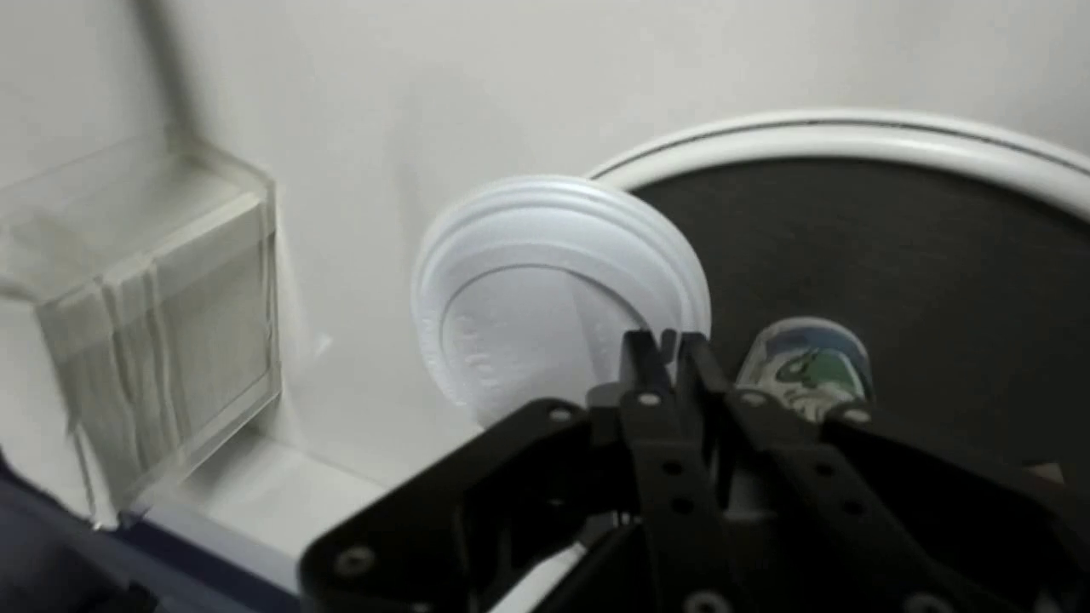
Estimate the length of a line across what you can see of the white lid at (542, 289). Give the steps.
Actual span ~ 8.4 cm
Opposite edges: (424, 356), (668, 220)
Span in the image = sqrt((668 - 424)**2 + (356 - 220)**2) = 279 px
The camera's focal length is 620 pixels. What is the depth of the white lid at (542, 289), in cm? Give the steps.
Distance = focal length * actual span / span in the image = 620 * 8.4 / 279 = 18.7 cm
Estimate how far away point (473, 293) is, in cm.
18.0
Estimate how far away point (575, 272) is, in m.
0.172
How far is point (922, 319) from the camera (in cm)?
30.2
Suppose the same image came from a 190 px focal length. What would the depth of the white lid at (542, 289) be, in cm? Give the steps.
Distance = focal length * actual span / span in the image = 190 * 8.4 / 279 = 5.7 cm
